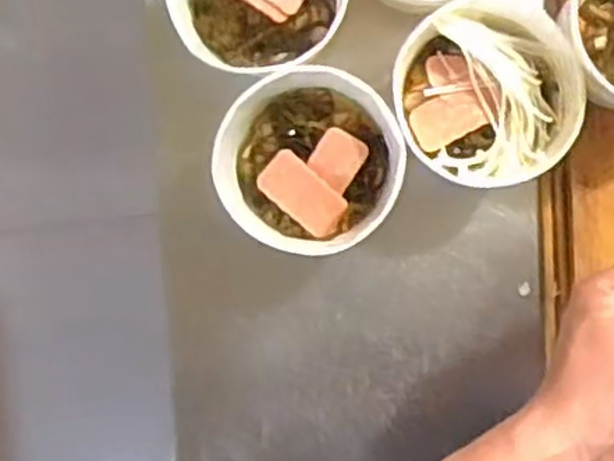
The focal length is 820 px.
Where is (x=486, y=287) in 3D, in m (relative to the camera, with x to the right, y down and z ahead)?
(0.132, 0.042, 0.602)

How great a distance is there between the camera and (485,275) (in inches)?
23.68

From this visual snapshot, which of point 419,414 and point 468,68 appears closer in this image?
point 468,68

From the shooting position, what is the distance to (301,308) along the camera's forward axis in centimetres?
60.1

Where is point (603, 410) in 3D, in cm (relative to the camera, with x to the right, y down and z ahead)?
(14.6, 8.8, 40.6)

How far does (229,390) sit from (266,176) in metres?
0.169

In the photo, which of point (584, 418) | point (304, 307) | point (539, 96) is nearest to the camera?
point (584, 418)

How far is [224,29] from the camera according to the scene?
0.559 meters

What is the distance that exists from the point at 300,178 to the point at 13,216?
3.874 ft

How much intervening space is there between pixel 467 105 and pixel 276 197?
14.2 cm

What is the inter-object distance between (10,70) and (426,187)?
124.4cm

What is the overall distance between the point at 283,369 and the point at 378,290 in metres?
0.091

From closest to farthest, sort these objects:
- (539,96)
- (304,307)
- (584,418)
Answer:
(584,418) < (539,96) < (304,307)

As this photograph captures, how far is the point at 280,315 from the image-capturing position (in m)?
0.601

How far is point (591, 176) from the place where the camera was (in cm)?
57.2

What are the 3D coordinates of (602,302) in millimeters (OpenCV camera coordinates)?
(157, 39, 439)

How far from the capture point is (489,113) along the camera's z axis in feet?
1.781

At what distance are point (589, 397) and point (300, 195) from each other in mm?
228

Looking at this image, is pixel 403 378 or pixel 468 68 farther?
pixel 403 378

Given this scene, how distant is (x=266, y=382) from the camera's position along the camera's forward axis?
60.4 centimetres

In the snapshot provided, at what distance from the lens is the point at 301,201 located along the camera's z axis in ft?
1.806

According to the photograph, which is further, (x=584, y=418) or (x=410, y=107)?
(x=410, y=107)

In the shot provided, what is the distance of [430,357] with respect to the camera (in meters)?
0.603
